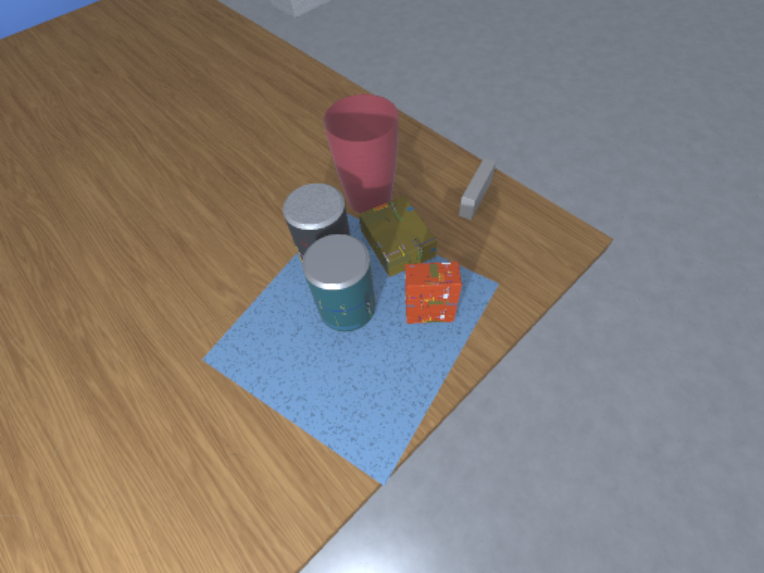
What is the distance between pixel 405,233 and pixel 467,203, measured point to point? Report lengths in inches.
4.2
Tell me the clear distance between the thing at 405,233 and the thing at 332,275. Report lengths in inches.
1.3
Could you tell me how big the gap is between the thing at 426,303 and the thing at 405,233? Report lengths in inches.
1.8
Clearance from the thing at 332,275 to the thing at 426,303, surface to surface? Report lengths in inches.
1.5
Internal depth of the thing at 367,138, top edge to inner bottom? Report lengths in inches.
5.4
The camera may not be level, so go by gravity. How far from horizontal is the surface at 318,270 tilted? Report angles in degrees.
1
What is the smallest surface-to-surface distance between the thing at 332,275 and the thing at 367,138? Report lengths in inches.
4.4
